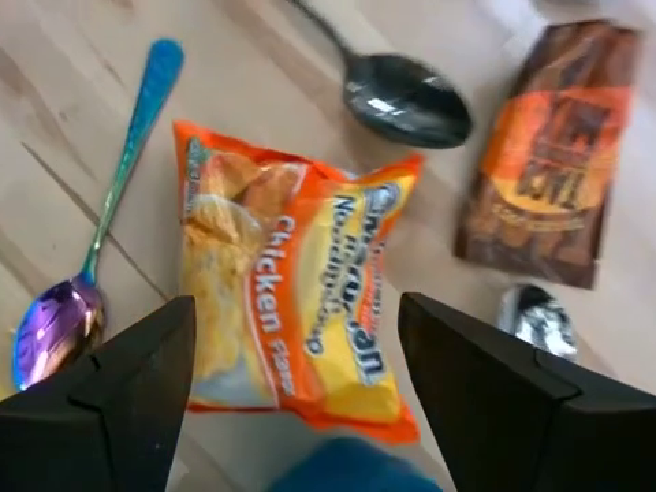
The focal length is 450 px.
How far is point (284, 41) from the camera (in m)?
0.230
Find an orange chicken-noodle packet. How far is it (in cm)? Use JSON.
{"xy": [289, 293], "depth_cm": 16.8}
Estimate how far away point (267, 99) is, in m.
0.227
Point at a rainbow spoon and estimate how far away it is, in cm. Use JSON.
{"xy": [97, 246], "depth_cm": 21.1}
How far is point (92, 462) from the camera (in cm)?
5.7
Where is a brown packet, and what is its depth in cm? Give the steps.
Position in the image: (548, 152)
Opposite edges: (490, 131), (618, 159)
Apparent size = √((618 − 490)² + (159 − 131)²) = 131 px
Real size ≈ 6.5 cm
Depth = focal length × real size / apparent size = 450 × 6.5 / 131 = 22.3 cm
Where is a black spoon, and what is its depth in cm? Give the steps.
Position in the image: (405, 107)
Opposite edges: (353, 115), (386, 53)
Apparent size = √((386 − 353)² + (115 − 53)²) = 70 px
Real size ≈ 3.5 cm
Depth = focal length × real size / apparent size = 450 × 3.5 / 70 = 22.5 cm
